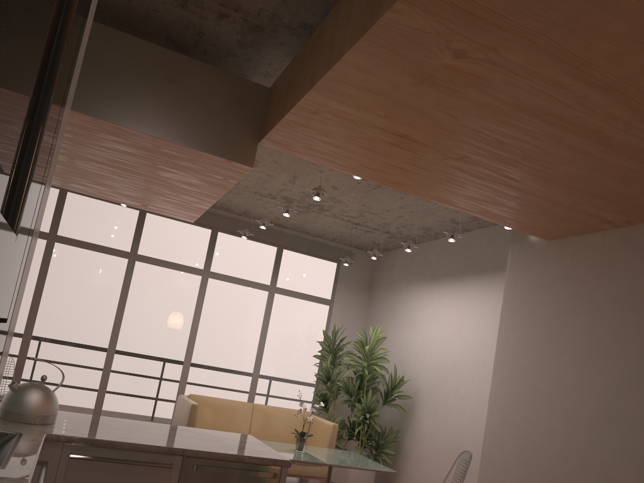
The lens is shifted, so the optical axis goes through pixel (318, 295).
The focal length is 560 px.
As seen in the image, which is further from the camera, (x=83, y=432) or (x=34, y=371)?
(x=34, y=371)

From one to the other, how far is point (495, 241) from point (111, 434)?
495 centimetres

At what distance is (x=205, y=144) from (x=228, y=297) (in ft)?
15.2

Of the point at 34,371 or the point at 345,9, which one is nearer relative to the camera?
the point at 345,9

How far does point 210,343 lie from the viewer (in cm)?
793

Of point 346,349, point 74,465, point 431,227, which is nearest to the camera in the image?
point 74,465

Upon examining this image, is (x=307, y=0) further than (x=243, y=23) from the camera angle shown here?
No

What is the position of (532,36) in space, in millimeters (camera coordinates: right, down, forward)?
(830, -997, 2140)

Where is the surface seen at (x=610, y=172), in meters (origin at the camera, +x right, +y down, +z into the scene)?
(1.68, -0.71, 3.17)

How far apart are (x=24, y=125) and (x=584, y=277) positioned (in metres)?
4.51

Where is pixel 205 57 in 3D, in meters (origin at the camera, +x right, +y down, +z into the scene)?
(-0.79, -1.68, 3.91)

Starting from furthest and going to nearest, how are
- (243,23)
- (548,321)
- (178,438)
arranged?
1. (548,321)
2. (243,23)
3. (178,438)

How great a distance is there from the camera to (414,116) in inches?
116

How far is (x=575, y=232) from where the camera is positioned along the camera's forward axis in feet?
14.2

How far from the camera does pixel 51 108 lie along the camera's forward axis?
1.11 ft

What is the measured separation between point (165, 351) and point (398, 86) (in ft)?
19.2

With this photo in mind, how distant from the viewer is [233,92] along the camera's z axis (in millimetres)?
3649

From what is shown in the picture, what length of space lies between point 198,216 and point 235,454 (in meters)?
3.03

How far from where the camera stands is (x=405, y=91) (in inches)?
107

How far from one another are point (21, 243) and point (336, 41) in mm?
2595

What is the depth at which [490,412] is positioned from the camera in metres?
4.86

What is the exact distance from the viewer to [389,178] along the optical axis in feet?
12.8

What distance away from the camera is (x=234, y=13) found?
3347mm
